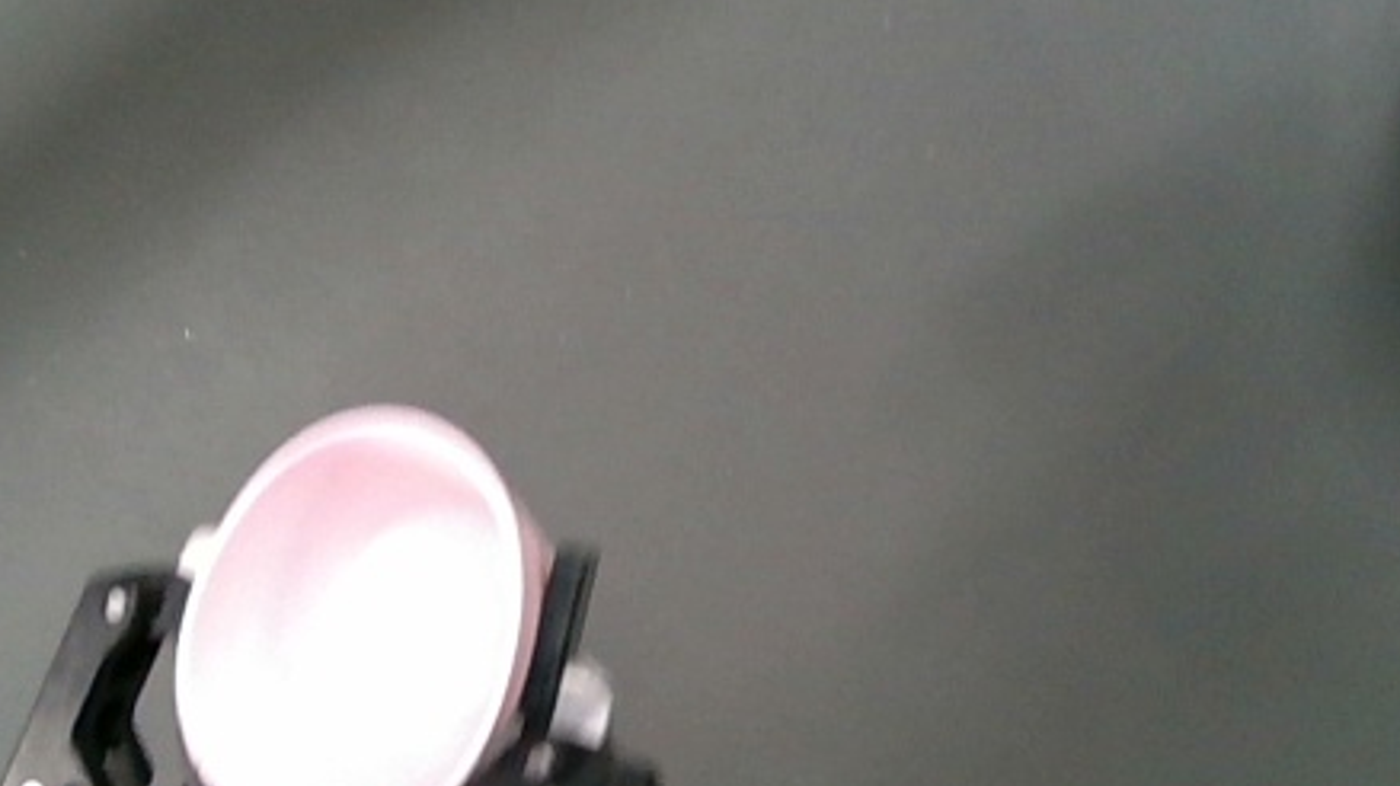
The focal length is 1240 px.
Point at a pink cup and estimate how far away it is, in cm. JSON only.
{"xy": [359, 627], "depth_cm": 24.3}
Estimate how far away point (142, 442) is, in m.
0.71
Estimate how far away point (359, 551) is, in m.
0.25
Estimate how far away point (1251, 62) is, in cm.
57.2
